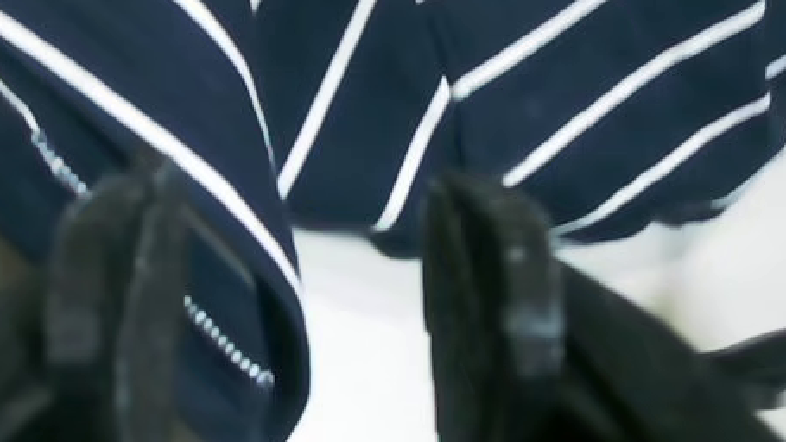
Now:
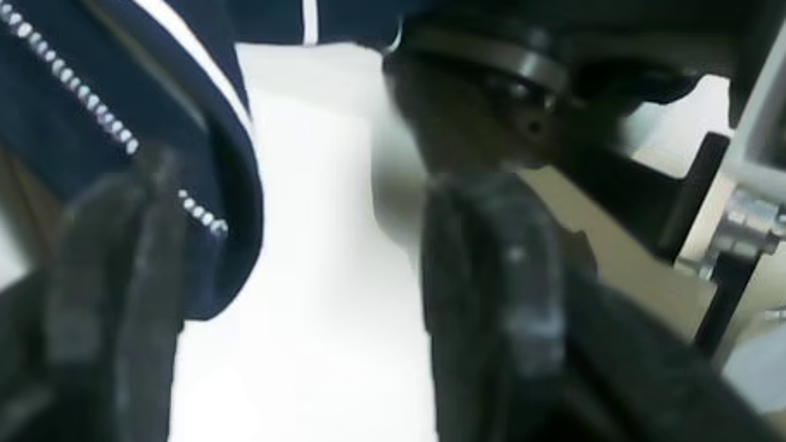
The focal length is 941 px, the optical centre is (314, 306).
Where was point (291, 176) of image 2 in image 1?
[338, 305]
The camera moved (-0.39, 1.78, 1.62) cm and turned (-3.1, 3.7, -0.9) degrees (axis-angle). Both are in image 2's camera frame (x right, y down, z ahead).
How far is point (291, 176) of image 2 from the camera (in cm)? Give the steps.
In image 1: (338, 305)
Lens distortion: small
Corrected for the turn = (338, 305) rotated by (3.1, -3.7, 0.9) degrees = (278, 254)
Disparity in y = 254 - 176 = 78 px
Pixels from centre = 254 - 306 = -52 px
Depth = (focal length × move down - pixels from centre × move ahead) / disparity = (941 × 1.78 - (-52) × 1.62) / 78 = (1674.98 - (-84.24)) / 78 = 1759.22 / 78 = 22.6 cm
